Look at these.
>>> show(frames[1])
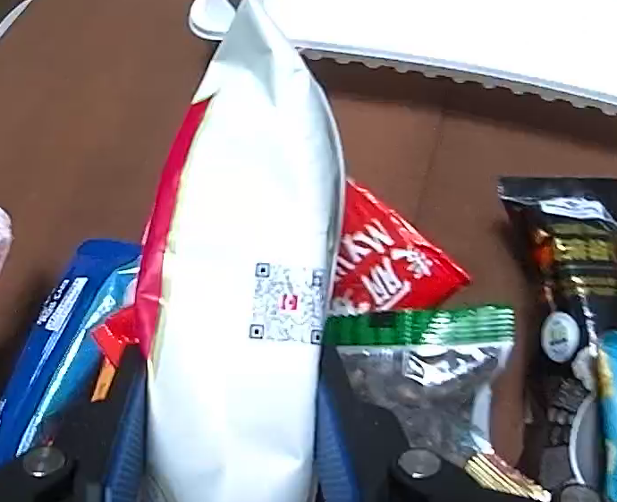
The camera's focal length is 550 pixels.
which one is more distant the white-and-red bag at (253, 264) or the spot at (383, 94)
spot at (383, 94)
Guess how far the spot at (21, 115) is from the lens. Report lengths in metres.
0.322
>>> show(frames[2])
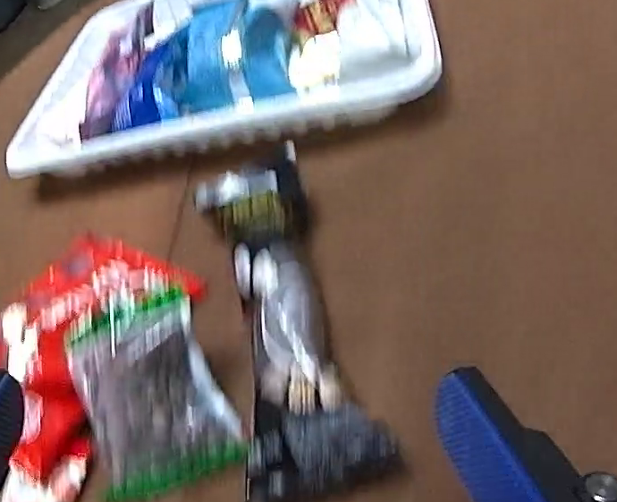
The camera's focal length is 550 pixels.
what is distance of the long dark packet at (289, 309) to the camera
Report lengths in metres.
0.194
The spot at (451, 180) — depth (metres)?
0.247
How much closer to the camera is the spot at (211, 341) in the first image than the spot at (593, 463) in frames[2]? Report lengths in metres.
0.060
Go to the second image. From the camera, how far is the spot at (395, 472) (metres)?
0.180
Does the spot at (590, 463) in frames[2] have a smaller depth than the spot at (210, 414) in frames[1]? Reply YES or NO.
NO
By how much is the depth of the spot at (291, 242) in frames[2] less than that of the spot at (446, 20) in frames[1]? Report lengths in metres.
0.058
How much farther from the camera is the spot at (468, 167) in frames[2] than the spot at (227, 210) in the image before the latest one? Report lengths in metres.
0.146
